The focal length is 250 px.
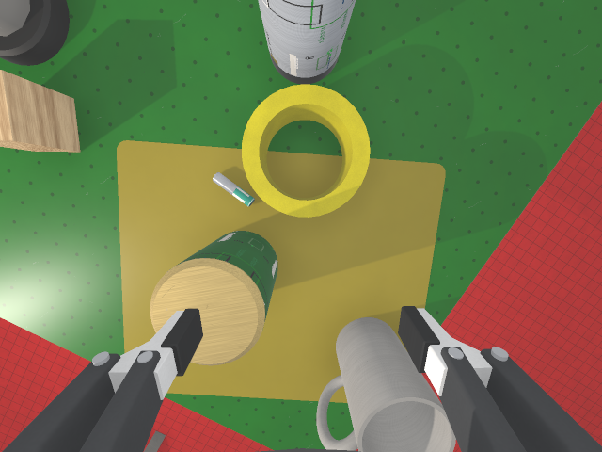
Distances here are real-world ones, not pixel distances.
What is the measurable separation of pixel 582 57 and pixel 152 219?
0.450 metres

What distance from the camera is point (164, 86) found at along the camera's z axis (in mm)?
239

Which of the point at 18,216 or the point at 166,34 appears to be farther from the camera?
the point at 18,216

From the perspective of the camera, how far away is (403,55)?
0.237 metres

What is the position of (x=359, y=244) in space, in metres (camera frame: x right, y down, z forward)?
(0.062, 0.019, 0.264)

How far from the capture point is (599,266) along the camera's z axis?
1248 mm

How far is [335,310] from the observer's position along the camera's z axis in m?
0.275

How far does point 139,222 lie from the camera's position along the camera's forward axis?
25.8 cm

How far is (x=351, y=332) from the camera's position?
10.24 inches

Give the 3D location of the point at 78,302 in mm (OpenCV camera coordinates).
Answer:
(-242, 83, 272)

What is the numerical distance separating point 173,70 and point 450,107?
26.9 cm

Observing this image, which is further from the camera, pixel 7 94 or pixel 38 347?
pixel 38 347

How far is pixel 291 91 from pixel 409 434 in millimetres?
296

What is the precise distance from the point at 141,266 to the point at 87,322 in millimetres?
91

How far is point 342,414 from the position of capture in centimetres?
29.5

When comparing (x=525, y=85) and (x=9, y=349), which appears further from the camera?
(x=9, y=349)

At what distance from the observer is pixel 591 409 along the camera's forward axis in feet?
4.503
